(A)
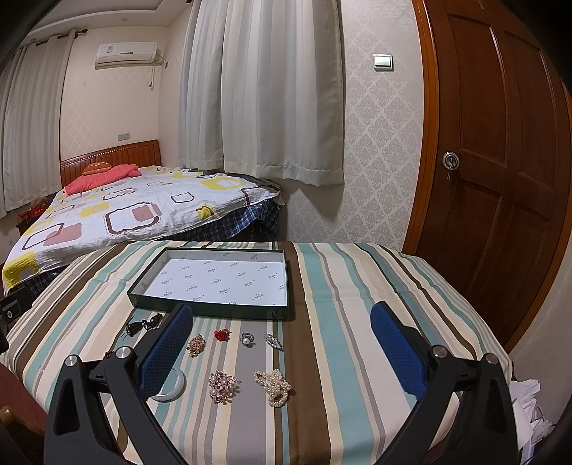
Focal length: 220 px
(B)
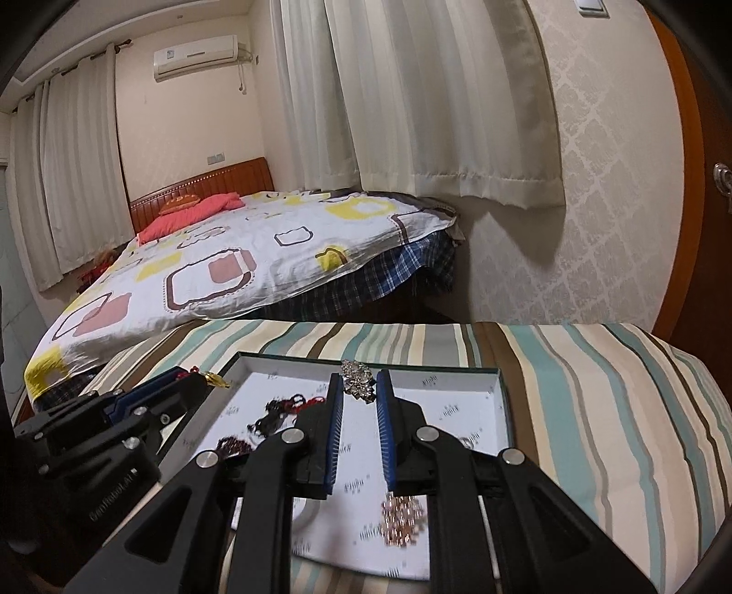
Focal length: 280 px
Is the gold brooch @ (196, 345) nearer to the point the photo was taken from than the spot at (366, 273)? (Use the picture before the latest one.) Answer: yep
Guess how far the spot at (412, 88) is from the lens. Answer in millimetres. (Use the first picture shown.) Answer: approx. 579 millimeters
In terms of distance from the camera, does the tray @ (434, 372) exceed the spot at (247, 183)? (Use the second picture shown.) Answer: nope
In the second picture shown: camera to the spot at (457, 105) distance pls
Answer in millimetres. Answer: approx. 607 millimeters
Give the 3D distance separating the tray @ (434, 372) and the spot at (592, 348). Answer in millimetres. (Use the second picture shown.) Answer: approx. 264 millimeters
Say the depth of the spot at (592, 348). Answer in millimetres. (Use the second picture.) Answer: approx. 301 millimeters
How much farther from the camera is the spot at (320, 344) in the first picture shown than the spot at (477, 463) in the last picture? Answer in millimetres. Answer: 265 millimeters
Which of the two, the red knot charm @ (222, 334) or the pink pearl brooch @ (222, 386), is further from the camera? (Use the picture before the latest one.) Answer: the red knot charm
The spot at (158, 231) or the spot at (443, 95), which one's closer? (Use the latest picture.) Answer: the spot at (443, 95)
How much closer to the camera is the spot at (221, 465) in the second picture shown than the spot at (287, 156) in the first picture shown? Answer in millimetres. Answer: 1014 millimeters
